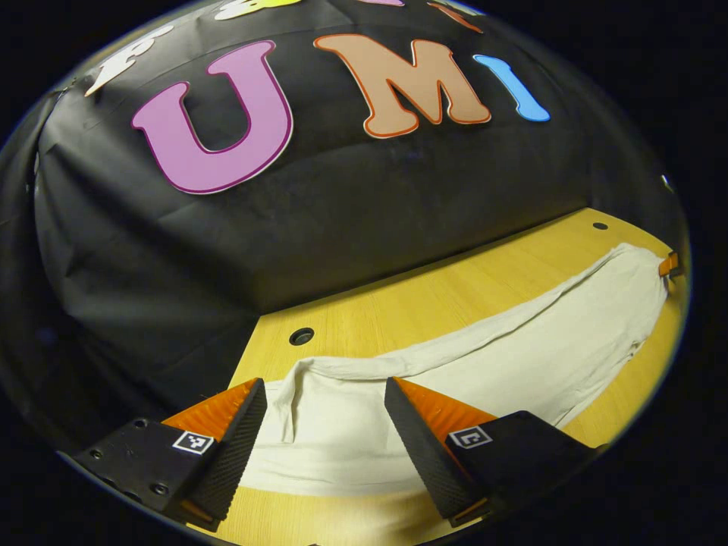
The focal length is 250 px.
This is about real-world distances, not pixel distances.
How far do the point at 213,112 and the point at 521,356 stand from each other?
607 millimetres

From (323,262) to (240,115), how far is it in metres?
0.354

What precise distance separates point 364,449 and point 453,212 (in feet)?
1.565

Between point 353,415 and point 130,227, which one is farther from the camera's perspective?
point 130,227

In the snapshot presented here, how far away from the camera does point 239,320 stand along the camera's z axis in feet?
1.644

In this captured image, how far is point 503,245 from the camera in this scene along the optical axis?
20.84 inches

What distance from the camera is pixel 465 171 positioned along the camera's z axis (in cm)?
42.7

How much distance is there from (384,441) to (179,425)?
196 millimetres

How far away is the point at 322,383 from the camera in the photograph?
295mm

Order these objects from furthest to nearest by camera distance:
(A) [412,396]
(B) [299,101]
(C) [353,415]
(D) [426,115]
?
1. (D) [426,115]
2. (B) [299,101]
3. (C) [353,415]
4. (A) [412,396]

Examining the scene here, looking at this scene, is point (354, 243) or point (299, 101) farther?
point (354, 243)

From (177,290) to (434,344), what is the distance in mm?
508

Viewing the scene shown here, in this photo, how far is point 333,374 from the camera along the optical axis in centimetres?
30.6

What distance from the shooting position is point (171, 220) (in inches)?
13.23

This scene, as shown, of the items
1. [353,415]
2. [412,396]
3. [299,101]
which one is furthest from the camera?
[299,101]

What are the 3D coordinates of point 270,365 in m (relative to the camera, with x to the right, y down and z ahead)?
(-0.158, 0.185, 0.370)

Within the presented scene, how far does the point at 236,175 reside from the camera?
1.109 feet

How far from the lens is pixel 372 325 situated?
41.5 centimetres

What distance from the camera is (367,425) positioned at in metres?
0.210

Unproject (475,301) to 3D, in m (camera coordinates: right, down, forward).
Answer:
(0.197, 0.054, 0.391)

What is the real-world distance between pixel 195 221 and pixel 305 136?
10.36 inches

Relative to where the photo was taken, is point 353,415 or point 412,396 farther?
point 353,415

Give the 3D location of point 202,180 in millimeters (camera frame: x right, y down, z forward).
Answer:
(-270, -186, 324)
